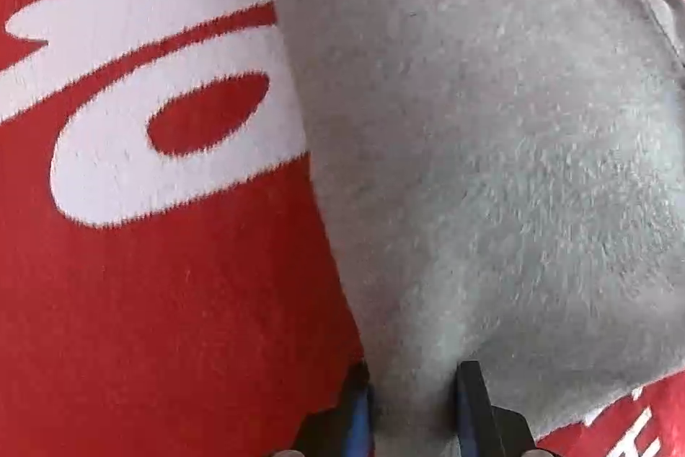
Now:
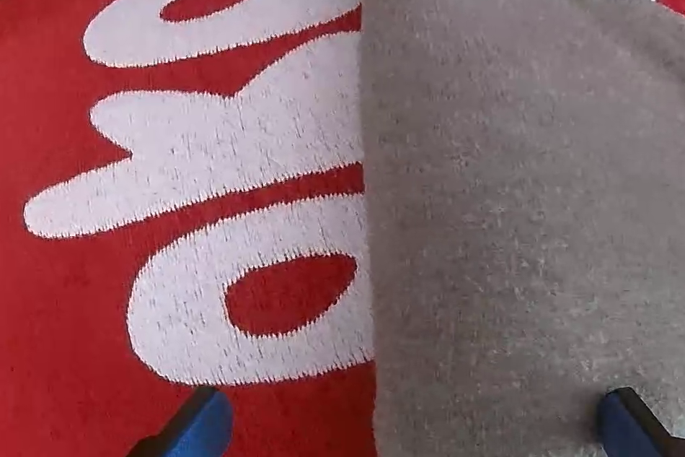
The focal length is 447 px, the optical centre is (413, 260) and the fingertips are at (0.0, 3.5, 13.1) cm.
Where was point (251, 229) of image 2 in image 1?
[166, 69]
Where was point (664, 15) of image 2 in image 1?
out of view
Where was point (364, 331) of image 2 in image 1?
[287, 130]
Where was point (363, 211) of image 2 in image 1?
[270, 39]
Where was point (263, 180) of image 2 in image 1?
[173, 30]
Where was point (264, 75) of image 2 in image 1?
out of view
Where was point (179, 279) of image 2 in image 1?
[100, 127]
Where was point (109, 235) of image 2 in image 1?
[30, 112]
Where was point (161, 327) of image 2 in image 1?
[86, 172]
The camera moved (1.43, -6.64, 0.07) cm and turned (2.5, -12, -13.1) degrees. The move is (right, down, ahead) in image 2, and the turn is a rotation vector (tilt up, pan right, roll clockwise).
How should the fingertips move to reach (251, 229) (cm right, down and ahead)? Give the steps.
Match in image 1: (166, 69)
Lens distortion: too large to triangulate
Depth ≈ 14.7 cm
Right of the camera ≈ -5.6 cm
Down from the camera ≈ -1.0 cm
Offset = (right, down, depth) − fingertips = (-5.6, -1.0, 14.7) − (0.0, 3.5, 13.1) = (-5.6, -4.5, 1.6) cm
If I closed now, would that point be between the fingertips? no
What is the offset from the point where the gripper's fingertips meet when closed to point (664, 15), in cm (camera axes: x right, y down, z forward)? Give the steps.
Match in image 1: out of view, so can't triangulate
Depth ≈ 16.2 cm
Right of the camera ≈ 11.8 cm
Down from the camera ≈ -11.5 cm
Offset = (right, down, depth) − fingertips = (11.8, -11.5, 16.2) − (0.0, 3.5, 13.1) = (11.8, -15.0, 3.1) cm
If I closed now, would that point be between the fingertips? no
